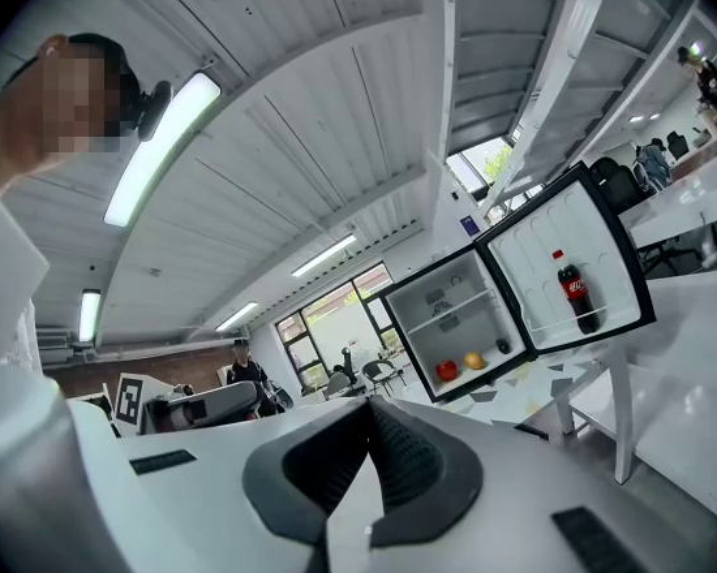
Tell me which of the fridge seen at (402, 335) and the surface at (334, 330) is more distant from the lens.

The surface at (334, 330).

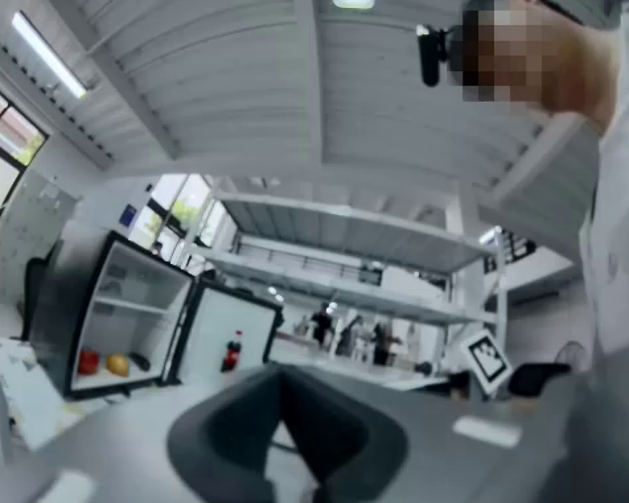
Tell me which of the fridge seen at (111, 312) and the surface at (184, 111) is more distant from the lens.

The surface at (184, 111).

